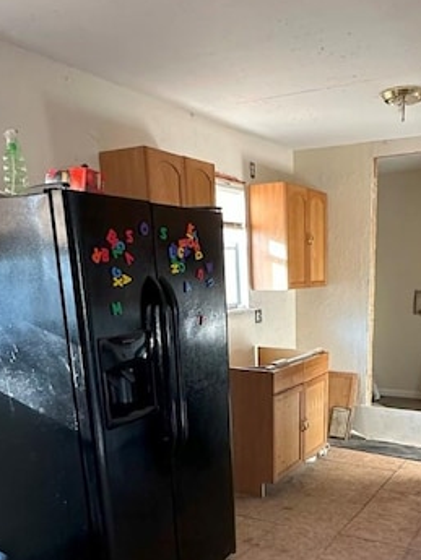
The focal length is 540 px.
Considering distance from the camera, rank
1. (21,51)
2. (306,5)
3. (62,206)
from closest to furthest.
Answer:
(62,206) → (306,5) → (21,51)

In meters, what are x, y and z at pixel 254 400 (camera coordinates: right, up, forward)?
(0.30, -0.84, 3.59)

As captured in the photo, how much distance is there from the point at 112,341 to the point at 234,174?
271cm

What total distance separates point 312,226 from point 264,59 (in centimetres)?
198

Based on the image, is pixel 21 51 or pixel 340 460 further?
pixel 340 460

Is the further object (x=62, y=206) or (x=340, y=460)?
(x=340, y=460)

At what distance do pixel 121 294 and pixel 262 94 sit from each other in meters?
2.04

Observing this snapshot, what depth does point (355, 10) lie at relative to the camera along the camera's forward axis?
8.30ft

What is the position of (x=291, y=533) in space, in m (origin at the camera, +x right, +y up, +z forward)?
(0.48, -1.51, 2.92)

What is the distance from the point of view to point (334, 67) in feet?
10.4

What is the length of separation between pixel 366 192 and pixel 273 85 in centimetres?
180

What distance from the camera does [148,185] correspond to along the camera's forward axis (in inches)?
124

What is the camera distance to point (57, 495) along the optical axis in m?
2.03

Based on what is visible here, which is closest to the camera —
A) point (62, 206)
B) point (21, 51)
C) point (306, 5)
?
point (62, 206)

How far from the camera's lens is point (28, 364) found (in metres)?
2.08

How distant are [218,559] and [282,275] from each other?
8.16 ft

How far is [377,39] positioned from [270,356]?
2.44m

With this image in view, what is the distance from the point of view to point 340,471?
12.8 ft

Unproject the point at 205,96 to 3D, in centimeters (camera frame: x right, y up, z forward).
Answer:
(0, 101, 373)

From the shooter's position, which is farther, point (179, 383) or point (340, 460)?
point (340, 460)

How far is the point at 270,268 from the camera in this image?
14.9 ft

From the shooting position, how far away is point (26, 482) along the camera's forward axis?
6.95 ft

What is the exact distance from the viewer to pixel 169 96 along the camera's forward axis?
375 cm
